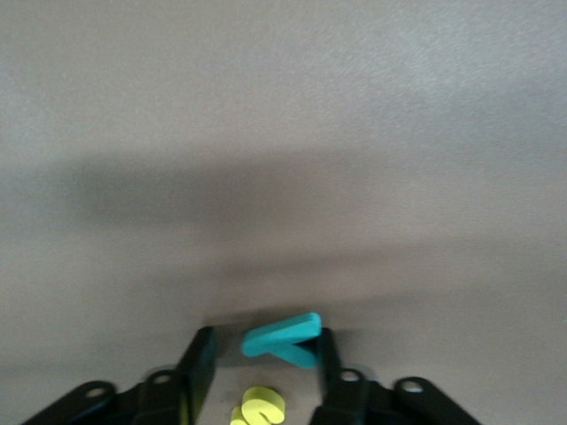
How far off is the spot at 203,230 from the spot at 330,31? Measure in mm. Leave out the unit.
90
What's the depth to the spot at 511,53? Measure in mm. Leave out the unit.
124
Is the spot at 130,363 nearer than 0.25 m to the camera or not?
Yes
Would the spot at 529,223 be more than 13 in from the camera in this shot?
No
